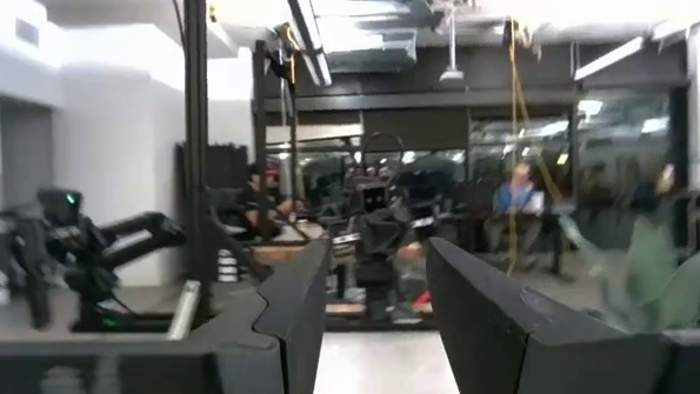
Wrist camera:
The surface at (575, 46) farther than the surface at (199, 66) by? Taking the surface at (199, 66) as the reference, the surface at (575, 46) is farther away by 3.69 metres.
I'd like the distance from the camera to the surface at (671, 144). Relative to the camera, the surface at (671, 144) sits at a depth of 4.25 metres.
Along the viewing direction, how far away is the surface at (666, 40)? Looking through the camera, the surface at (666, 40) is about 4.26 metres away.
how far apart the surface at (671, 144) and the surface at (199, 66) The 3D distance between the surface at (671, 144) and the surface at (199, 66) comes to 5.24 metres.
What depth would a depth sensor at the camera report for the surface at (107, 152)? Along the camera's viewing axis, the surface at (107, 152) is 3.74 metres out.
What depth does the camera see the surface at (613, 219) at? From where the picture was taken, the surface at (613, 219) is about 4.29 metres away.
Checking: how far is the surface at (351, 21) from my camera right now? Measured from the camera, the surface at (351, 21) is 3.75 metres away.
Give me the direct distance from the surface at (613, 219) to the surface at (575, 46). A string stretched from the surface at (613, 219) to the surface at (575, 46) would measure 2.02 metres.
